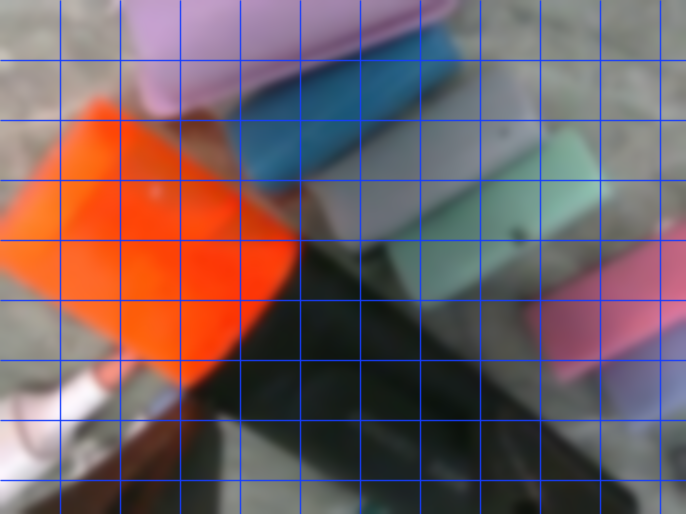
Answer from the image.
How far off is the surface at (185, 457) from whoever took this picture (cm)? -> 12.2
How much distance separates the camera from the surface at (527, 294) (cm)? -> 15.6
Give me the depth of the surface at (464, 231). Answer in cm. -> 14.1
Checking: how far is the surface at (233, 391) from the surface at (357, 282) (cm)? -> 2.2
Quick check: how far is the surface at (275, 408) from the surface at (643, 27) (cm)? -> 7.1
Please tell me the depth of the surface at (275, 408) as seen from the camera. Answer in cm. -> 14.3
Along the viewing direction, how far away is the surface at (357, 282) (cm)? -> 14.3
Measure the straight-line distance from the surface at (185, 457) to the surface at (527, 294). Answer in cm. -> 6.0
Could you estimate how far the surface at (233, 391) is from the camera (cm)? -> 14.1
